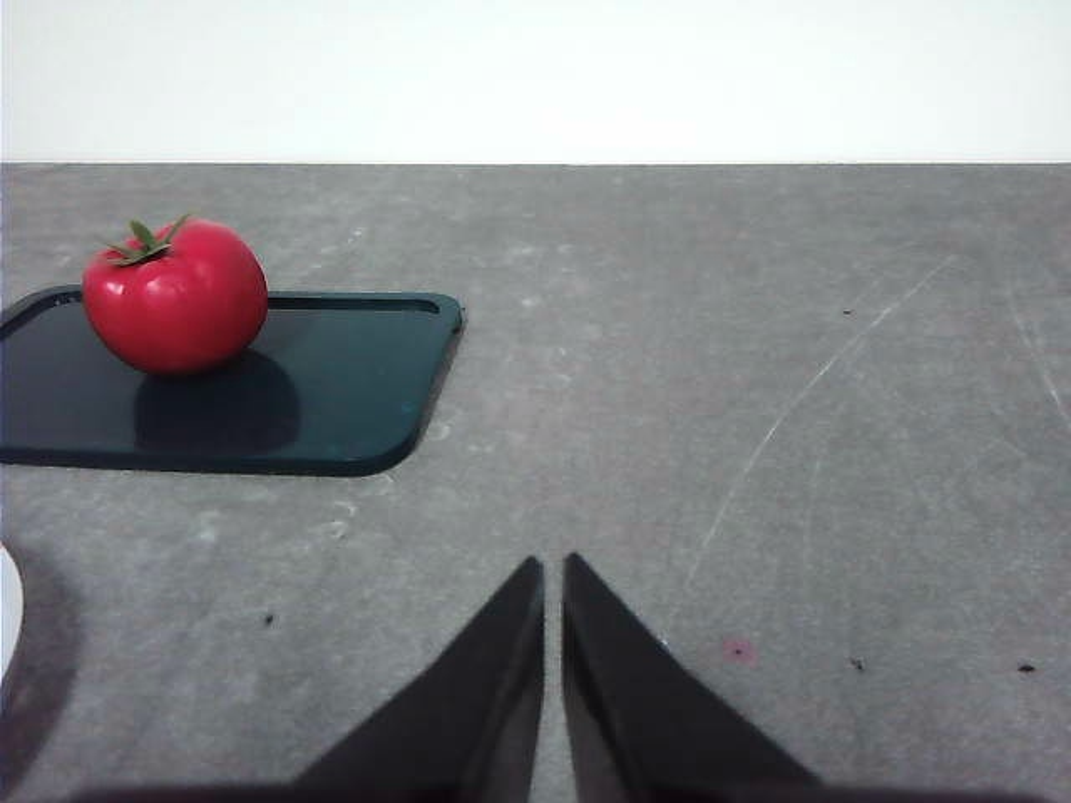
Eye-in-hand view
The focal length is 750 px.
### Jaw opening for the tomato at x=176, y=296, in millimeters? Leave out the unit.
80

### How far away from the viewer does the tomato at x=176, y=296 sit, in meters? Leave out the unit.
0.352

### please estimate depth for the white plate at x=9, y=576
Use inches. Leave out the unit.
10.2

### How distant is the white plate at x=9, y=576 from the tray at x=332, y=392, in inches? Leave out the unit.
6.0

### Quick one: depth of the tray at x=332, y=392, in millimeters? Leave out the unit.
373

